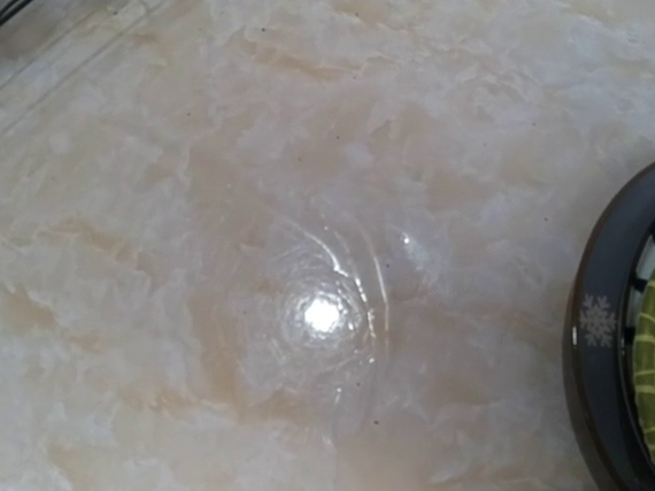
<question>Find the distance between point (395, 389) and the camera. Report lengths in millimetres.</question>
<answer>Somewhere near 266 millimetres.</answer>
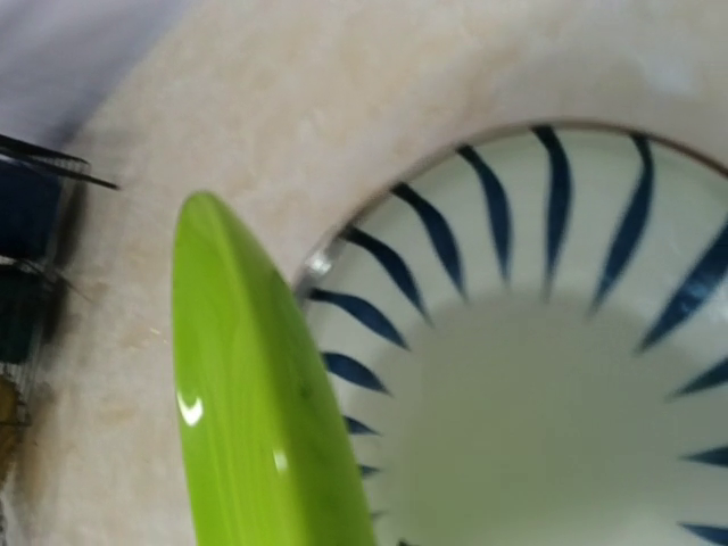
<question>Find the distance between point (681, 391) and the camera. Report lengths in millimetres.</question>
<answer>Somewhere near 132 millimetres.</answer>
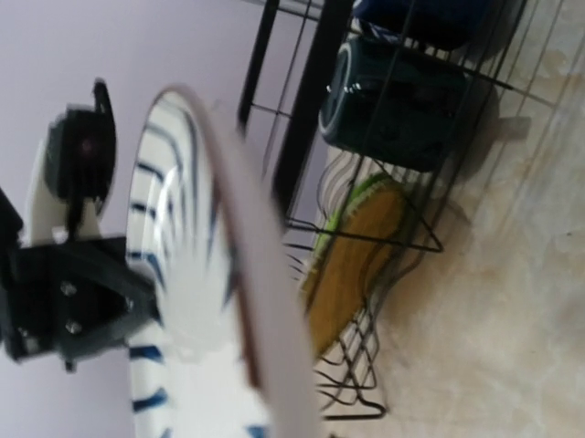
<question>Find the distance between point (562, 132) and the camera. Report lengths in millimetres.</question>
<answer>Somewhere near 251 millimetres.</answer>
